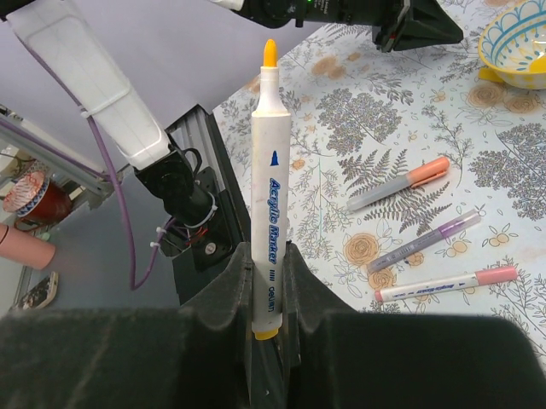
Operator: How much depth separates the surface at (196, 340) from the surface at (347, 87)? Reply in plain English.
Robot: By about 0.482 metres.
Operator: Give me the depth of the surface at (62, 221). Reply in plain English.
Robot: Depth: 0.822 metres.
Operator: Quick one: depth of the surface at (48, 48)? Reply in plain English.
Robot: Close to 0.311 metres.
